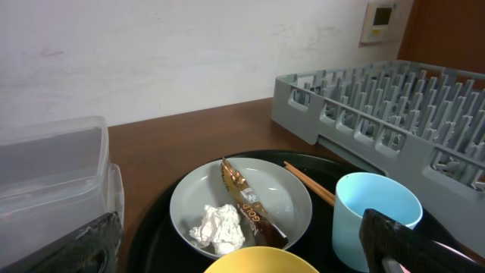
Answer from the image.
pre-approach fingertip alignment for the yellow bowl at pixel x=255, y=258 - 12 mm right, then 135 mm down
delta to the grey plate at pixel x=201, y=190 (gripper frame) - 62 mm left, then 161 mm down, then 223 mm forward
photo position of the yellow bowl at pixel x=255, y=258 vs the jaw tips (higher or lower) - Lower
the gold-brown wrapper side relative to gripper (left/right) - Right
